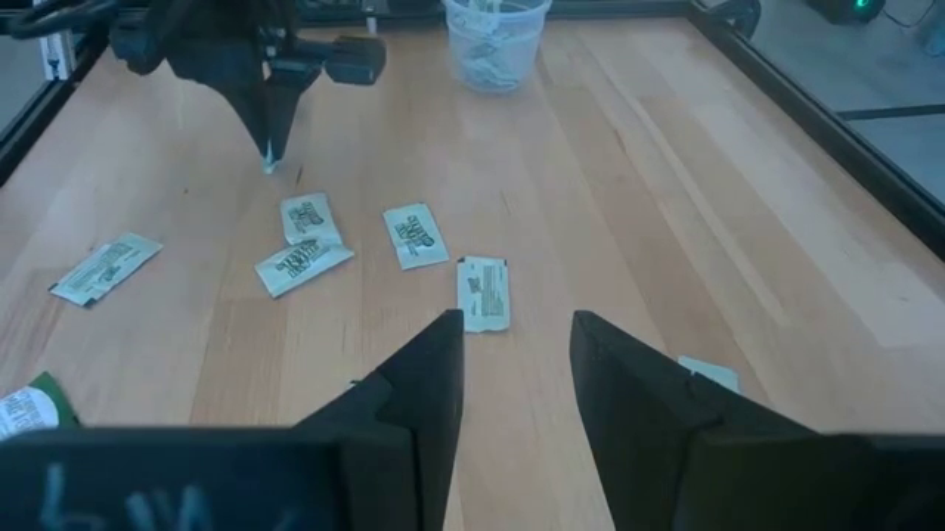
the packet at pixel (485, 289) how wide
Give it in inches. The packet at pixel (485, 289): about 1.4 in.
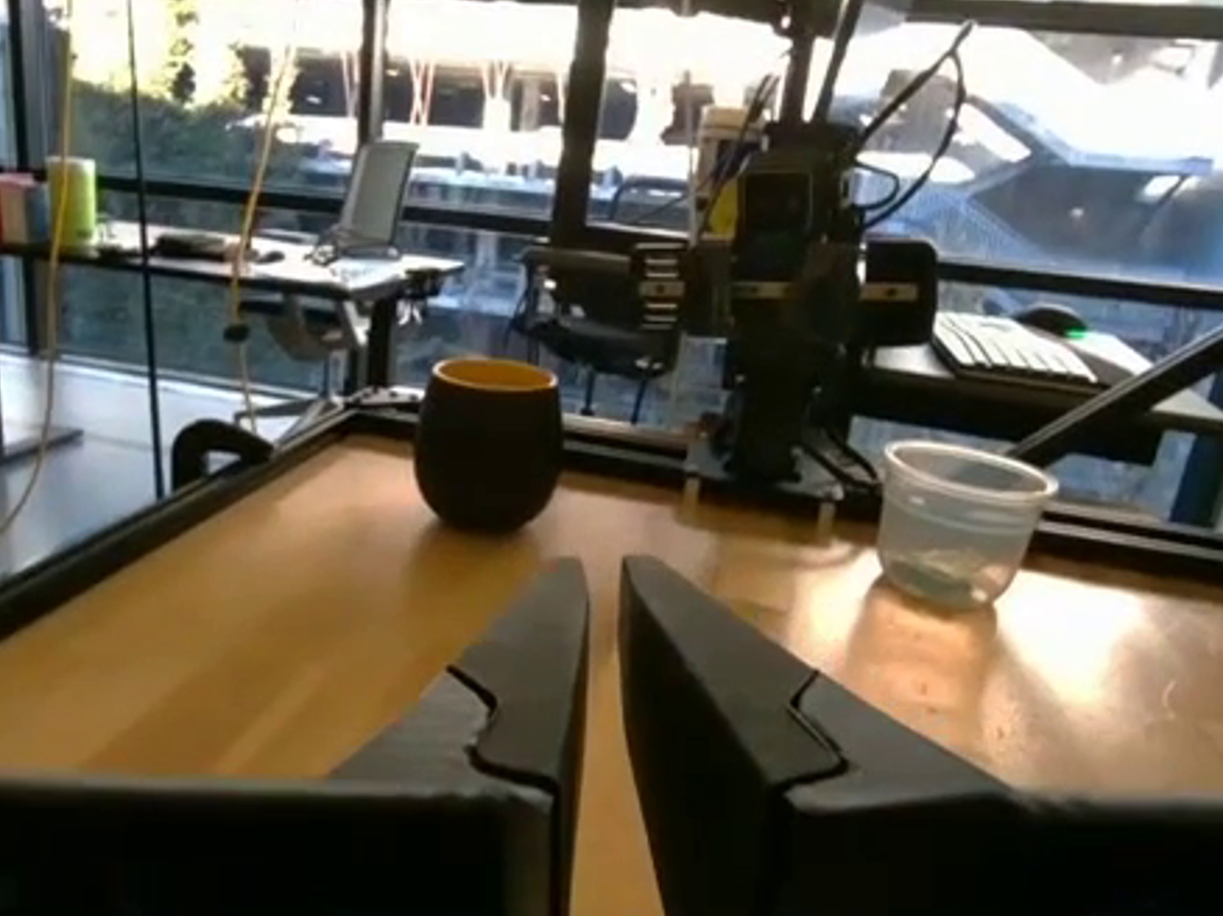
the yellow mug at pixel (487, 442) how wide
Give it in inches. The yellow mug at pixel (487, 442): about 4.0 in.
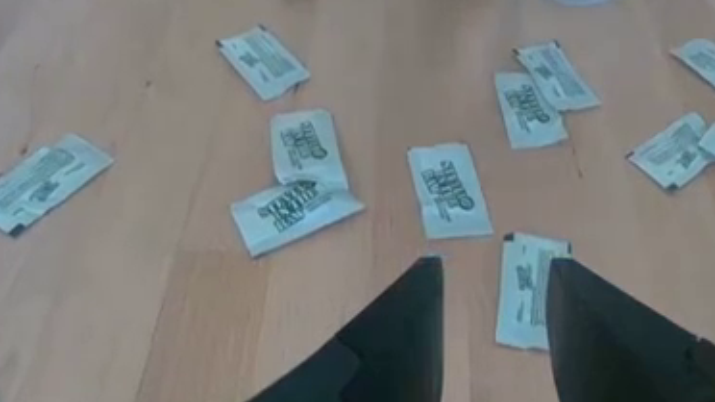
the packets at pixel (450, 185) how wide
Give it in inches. The packets at pixel (450, 185): about 1.3 in.
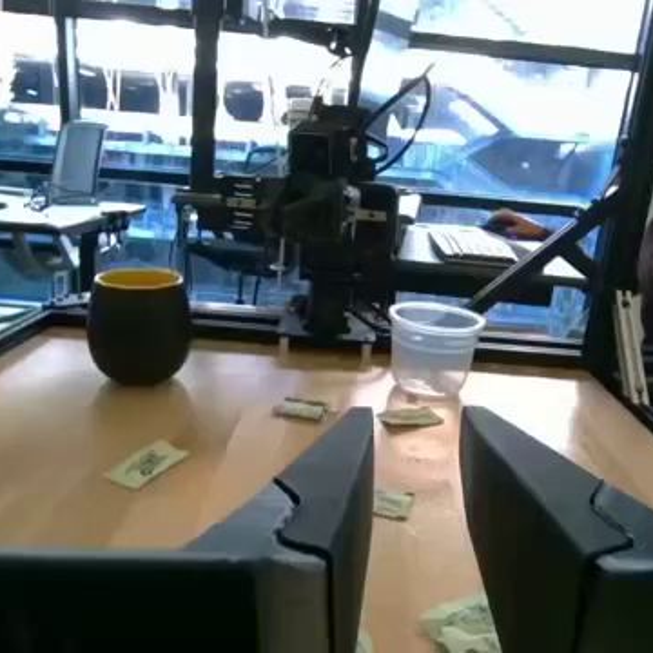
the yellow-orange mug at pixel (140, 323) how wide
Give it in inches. The yellow-orange mug at pixel (140, 323): about 3.8 in.
